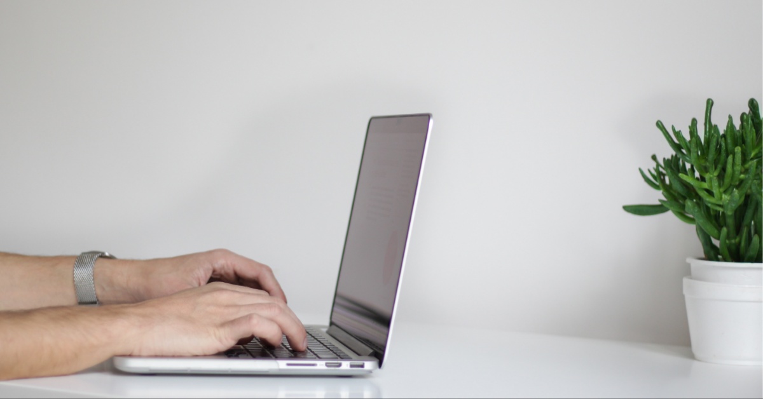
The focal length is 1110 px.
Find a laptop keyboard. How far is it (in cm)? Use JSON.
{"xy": [286, 351], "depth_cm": 88.9}
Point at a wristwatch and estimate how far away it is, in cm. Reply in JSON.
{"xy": [87, 276], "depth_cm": 107.4}
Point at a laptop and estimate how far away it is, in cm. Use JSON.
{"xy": [356, 272], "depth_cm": 100.8}
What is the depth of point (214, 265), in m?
1.047
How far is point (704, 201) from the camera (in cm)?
96.8
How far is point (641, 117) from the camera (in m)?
1.096
